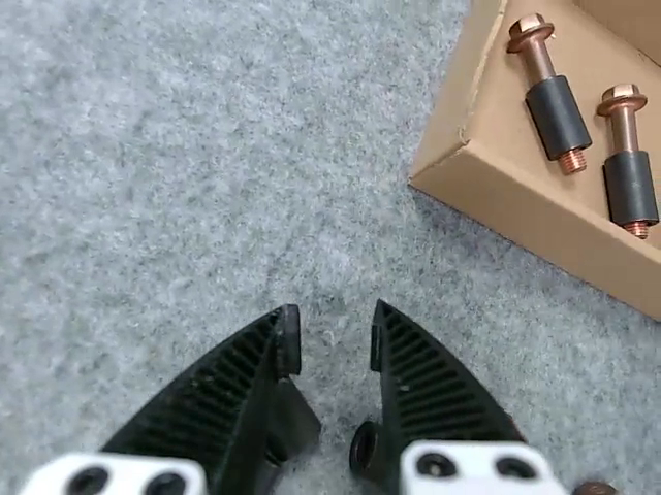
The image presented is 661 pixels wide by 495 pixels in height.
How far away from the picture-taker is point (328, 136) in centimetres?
18.9

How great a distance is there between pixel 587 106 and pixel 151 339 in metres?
0.223

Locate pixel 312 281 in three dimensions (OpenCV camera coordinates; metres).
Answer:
(-0.002, 0.014, 0.173)

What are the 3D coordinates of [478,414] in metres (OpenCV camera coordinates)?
(0.030, 0.032, 0.089)

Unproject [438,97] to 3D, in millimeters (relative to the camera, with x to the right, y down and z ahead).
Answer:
(52, -63, 203)

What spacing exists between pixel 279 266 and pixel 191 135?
58mm

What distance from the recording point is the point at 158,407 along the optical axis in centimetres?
9.1

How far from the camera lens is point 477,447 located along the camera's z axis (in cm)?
7.8

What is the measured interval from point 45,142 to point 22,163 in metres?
0.010

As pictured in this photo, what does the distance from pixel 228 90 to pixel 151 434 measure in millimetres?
135

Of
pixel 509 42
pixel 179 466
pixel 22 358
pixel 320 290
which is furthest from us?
pixel 509 42

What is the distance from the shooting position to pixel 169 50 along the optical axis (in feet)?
0.586

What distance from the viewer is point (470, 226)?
198 millimetres

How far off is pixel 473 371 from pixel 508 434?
10.4 cm

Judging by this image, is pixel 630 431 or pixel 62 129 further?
pixel 630 431

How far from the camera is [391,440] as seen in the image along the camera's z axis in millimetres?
87

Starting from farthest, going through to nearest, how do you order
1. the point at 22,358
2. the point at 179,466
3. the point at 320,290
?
the point at 320,290 → the point at 22,358 → the point at 179,466

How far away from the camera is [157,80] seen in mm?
174

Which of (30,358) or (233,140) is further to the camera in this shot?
(233,140)

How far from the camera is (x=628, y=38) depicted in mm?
246

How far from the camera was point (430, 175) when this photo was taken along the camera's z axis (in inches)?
7.01

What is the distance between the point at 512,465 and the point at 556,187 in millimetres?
166
